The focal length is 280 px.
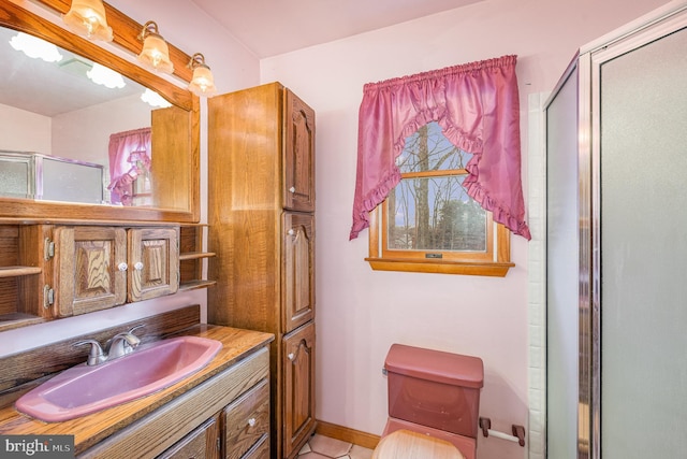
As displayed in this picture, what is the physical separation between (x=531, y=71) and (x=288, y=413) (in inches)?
89.5

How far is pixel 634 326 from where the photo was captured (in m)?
0.88

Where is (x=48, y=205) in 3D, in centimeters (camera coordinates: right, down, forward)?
(-106, -8, 102)

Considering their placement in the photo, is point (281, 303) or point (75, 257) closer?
point (75, 257)

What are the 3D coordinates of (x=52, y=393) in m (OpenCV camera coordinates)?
(-0.95, 0.53, 0.92)

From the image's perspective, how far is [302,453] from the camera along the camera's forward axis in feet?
5.91

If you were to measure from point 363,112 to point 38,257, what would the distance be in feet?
5.41

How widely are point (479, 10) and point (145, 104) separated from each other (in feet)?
6.11

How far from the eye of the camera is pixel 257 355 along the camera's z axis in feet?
4.37

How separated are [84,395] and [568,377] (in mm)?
1878

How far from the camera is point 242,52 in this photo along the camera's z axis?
6.45ft

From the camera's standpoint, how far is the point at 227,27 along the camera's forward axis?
5.95ft

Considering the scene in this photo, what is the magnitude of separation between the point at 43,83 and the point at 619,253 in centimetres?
207

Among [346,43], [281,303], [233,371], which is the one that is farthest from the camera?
[346,43]

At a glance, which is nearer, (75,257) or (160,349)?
(75,257)

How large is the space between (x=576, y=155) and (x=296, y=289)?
1427 millimetres

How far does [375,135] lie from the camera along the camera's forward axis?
1.78 metres

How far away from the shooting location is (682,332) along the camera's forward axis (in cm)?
78

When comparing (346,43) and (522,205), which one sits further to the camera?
(346,43)

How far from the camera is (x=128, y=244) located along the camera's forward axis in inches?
43.9

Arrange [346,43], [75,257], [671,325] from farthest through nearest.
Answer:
[346,43]
[75,257]
[671,325]

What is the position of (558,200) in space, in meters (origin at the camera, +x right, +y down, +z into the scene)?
(1.00, -0.13, 1.32)

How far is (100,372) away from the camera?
108cm
